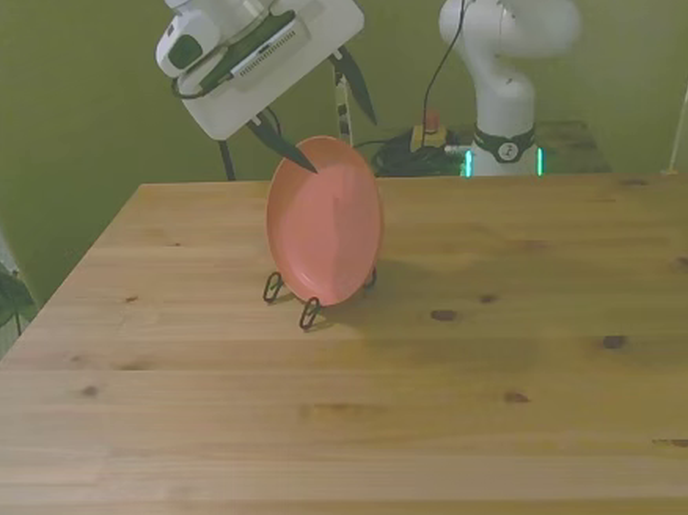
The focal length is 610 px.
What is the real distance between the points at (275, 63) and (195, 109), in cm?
9.0
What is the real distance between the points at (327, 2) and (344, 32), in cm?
3.4
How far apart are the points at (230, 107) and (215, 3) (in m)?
0.108
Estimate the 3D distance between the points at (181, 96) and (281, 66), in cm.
10.0
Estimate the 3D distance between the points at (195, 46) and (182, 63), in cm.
2.0
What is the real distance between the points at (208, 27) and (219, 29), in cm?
0.9
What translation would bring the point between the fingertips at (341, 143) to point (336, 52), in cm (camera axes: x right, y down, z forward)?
0.3, -8.5, -6.5
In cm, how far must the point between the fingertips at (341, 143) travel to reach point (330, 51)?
10.9
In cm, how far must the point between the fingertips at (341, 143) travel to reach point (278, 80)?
11.0
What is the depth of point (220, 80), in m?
0.598
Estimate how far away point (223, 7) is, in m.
0.540
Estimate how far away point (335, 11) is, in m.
0.603
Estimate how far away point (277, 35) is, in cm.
59.6
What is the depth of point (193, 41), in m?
0.554
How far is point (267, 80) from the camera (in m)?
0.612
